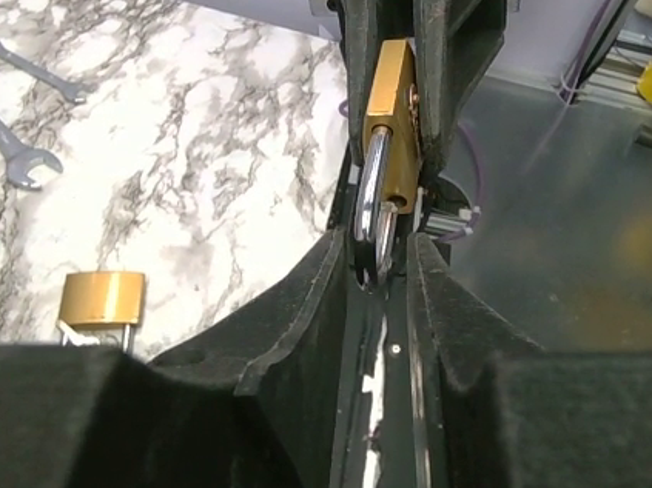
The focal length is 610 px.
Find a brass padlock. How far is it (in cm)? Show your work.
Pixel: (99, 300)
Endpoints: (61, 298), (140, 313)
Span in pixels = sqrt((140 - 61)**2 + (313 - 298)**2) = 80 px
True span ~ 6.8 cm
Depth = focal length * true span / span in pixels = 610 * 6.8 / 80 = 51.9 cm
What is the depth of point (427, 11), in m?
0.163
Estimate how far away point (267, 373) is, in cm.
6.6
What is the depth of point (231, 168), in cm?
67.4
